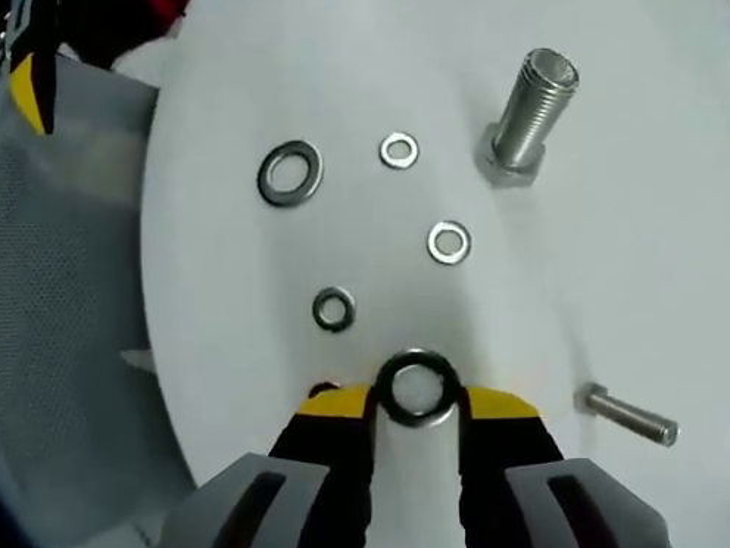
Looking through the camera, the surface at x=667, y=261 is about 11 cm away.
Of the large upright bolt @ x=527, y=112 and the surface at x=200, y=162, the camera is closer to the large upright bolt @ x=527, y=112.
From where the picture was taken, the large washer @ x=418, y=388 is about 12 cm away.
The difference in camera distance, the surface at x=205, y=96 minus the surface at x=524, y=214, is 5 cm.
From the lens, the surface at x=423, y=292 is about 13 cm away.
